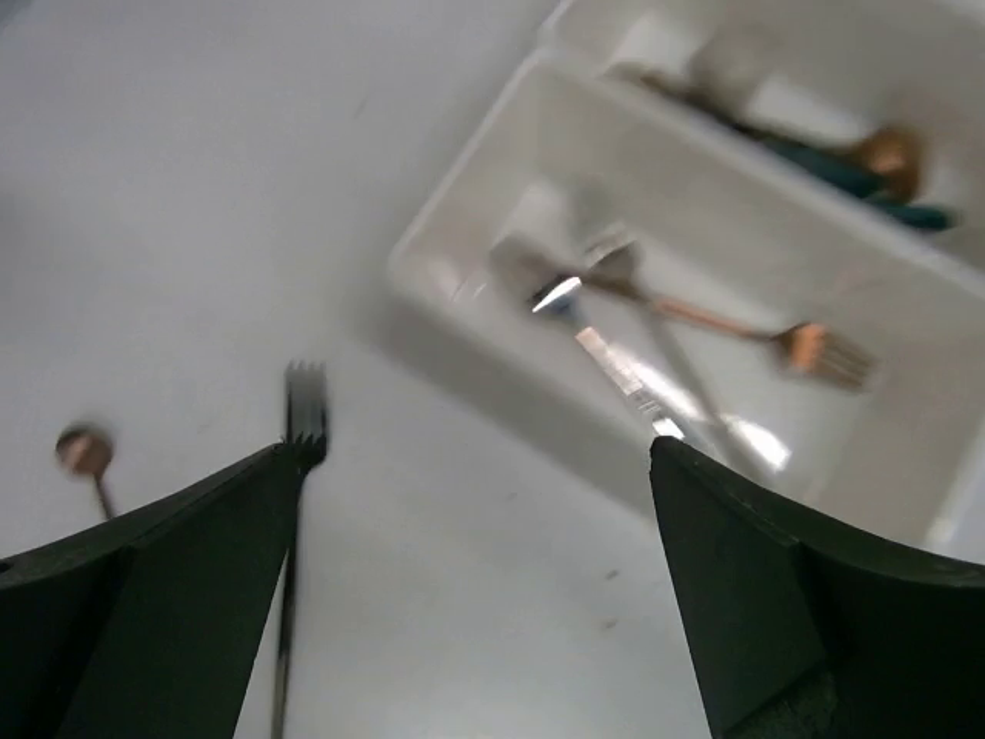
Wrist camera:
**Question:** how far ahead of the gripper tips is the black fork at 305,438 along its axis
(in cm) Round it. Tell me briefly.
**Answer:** Looks like 12 centimeters.

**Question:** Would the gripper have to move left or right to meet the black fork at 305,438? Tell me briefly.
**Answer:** Should be left.

